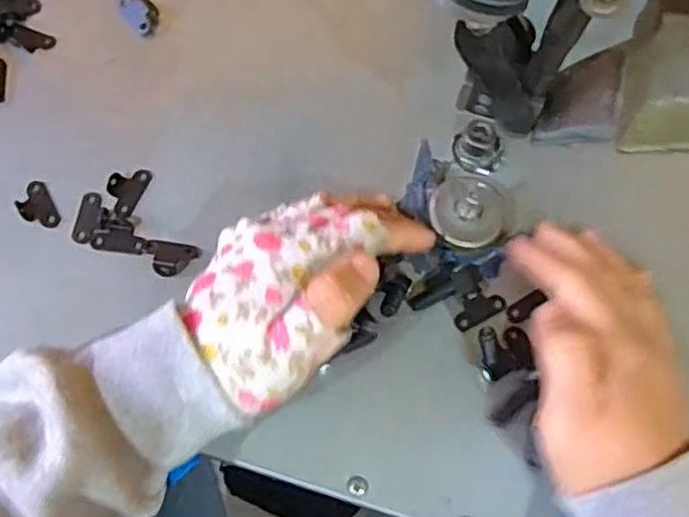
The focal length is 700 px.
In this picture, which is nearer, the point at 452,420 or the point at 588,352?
the point at 588,352

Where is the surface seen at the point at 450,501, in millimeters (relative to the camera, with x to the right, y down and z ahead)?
(51, 117, 333)

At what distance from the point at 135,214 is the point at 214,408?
0.137 metres

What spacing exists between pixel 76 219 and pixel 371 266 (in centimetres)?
17.4

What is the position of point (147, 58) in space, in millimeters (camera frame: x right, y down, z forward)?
(-115, -116, 409)

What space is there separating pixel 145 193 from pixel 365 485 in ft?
0.633

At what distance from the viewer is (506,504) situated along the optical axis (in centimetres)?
33.3

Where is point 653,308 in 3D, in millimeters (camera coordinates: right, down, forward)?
(148, 24, 336)

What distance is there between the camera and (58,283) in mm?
361

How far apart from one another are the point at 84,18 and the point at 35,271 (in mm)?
159

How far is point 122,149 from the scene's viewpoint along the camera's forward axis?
0.388 metres

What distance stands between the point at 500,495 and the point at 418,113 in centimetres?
20.9

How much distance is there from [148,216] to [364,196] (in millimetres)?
117

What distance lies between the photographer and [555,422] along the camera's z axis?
0.289 m

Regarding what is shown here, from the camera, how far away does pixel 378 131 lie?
1.310 feet

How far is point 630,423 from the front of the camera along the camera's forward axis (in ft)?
0.917

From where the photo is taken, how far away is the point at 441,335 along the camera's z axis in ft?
1.175

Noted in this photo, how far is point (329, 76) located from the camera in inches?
16.08

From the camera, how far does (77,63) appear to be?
1.334ft
